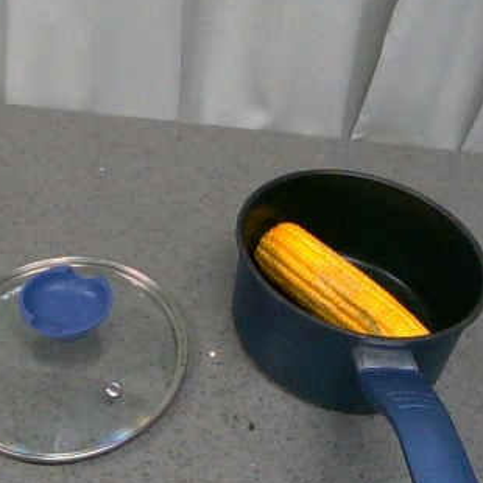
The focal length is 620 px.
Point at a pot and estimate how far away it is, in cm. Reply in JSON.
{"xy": [390, 231], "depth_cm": 49.9}
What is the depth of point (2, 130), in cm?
68.5
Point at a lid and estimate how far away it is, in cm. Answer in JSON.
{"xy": [78, 360], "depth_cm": 42.9}
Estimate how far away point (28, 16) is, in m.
0.67
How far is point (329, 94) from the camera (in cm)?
67.5
